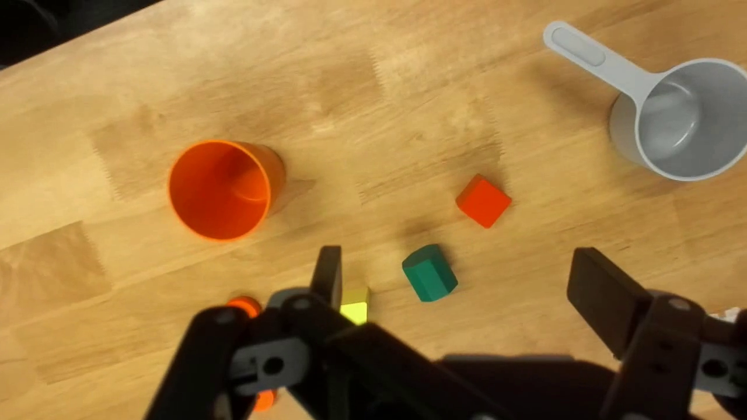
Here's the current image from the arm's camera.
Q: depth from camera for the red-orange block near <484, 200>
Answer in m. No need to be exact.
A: 0.36
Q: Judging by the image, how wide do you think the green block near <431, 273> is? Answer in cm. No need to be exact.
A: 4
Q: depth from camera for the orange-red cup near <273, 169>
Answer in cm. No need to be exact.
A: 34
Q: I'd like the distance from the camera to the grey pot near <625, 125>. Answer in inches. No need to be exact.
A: 13
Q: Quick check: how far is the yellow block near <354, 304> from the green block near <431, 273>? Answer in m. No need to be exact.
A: 0.07
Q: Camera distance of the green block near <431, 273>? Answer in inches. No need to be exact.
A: 14
